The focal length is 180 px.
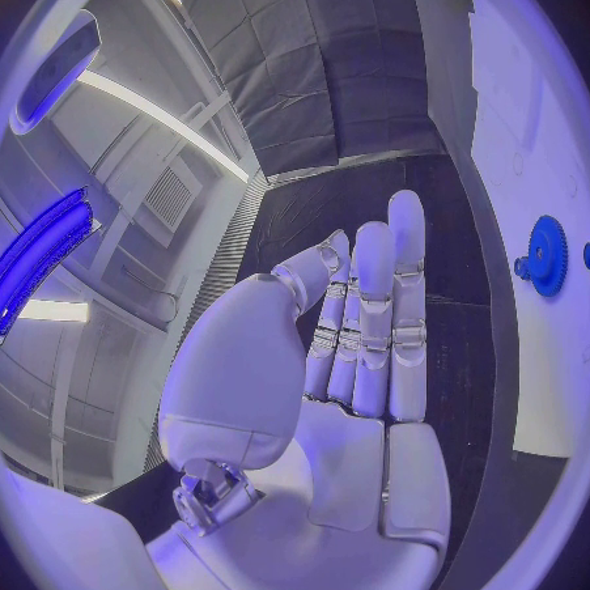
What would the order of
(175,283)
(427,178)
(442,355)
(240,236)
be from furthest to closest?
(175,283) → (240,236) → (427,178) → (442,355)

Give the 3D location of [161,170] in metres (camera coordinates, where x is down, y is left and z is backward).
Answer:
(-0.942, 1.249, -1.239)

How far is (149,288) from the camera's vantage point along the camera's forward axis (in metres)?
1.553

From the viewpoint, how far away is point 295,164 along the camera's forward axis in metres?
1.201

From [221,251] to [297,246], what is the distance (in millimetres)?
813

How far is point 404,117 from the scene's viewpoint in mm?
828

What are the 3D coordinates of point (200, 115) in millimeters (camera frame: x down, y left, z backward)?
(-1238, 801, -1108)

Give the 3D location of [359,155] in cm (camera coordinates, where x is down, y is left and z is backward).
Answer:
(-83.3, -47.9, -112.4)

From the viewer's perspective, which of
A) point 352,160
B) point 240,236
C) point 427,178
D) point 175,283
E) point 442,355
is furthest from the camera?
point 175,283

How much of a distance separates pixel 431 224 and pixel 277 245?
91.3cm

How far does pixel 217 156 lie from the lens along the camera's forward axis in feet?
4.570

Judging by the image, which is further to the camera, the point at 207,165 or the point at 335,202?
the point at 207,165

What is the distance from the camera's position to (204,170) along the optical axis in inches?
72.77

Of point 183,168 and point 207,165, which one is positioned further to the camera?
point 207,165

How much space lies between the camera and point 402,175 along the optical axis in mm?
914

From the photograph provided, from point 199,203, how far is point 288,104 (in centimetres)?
150.8

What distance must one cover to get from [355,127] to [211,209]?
5.794 feet

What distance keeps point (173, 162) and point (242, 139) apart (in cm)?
114.0

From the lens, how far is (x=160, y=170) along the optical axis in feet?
4.043

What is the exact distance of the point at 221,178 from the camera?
210.3 centimetres

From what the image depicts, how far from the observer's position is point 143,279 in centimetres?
146.8

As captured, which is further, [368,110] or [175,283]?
[175,283]

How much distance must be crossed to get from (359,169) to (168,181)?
5.895 ft
